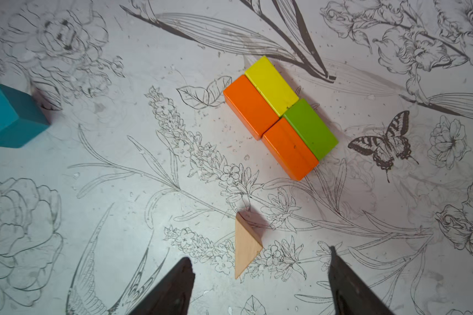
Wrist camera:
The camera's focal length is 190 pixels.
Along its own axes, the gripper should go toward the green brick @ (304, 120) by 4.6cm to the right and 3.6cm up.
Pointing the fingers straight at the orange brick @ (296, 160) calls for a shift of 3.7cm to the right and 0.1cm up.
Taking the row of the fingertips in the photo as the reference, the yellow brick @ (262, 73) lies above it.
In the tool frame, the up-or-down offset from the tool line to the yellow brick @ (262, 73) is 7.8cm up.
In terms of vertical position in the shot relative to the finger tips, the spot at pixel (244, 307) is further down.
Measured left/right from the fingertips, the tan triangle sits 1.3cm to the left.
